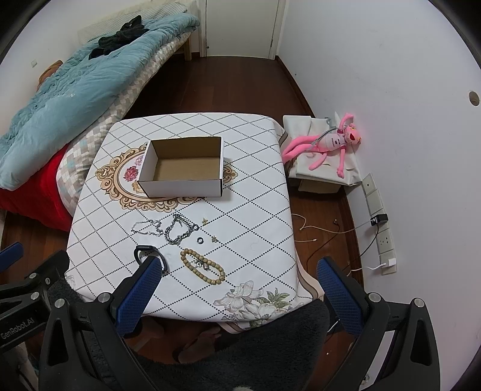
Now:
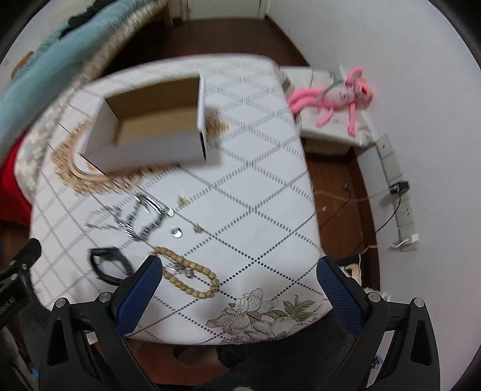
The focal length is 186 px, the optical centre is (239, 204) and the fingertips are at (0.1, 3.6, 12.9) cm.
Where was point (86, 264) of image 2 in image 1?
[128, 257]
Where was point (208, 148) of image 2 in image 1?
[223, 188]
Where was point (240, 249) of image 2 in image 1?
[240, 254]
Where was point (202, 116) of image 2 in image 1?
[222, 168]
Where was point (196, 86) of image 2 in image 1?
[218, 144]
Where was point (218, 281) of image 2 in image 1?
[225, 273]
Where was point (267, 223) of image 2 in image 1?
[259, 239]
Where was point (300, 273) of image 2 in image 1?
[279, 273]
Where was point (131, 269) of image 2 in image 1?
[165, 262]
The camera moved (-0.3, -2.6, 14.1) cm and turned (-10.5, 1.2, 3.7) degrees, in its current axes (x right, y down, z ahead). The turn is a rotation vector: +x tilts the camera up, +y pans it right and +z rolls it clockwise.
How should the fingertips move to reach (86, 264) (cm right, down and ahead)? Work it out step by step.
In image 1: (128, 257)
Lens distortion: too large to triangulate
Depth by eye ≈ 20.6 cm
Right of the camera ≈ -24.0 cm
Down from the camera ≈ 9.5 cm
Offset = (right, down, depth) − fingertips = (-24.0, 9.5, 20.6) − (0.1, 3.6, 12.9) = (-24.1, 5.9, 7.7) cm
If I closed now, would that point be between the fingertips? no
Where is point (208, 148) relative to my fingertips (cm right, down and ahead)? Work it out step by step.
In image 1: (223, 188)
Lens distortion: small
With the camera's turn undone = (223, 188) rotated by (10.5, -1.2, -3.7) degrees = (216, 154)
Disparity in x = 216 − 208 = 8 px, too small to triangulate
Depth by eye ≈ 27.1 cm
Right of the camera ≈ -4.7 cm
Down from the camera ≈ -8.5 cm
Offset = (right, down, depth) − fingertips = (-4.7, -8.5, 27.1) − (0.1, 3.6, 12.9) = (-4.8, -12.1, 14.2) cm
If I closed now, would that point be between the fingertips? no
